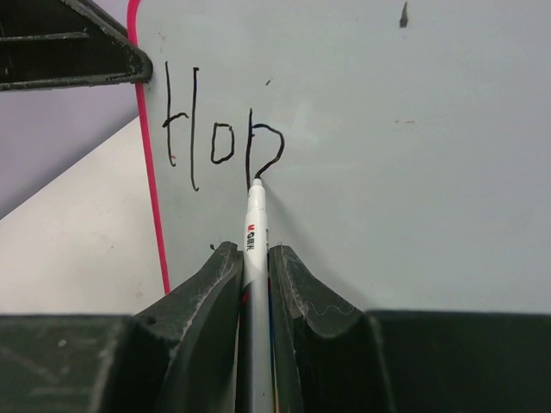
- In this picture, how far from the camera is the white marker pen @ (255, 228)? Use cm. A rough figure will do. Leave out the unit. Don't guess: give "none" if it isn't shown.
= 15
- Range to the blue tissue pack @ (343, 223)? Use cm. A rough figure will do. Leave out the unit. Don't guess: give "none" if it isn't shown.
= none
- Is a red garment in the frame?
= No
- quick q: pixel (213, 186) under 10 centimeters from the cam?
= No
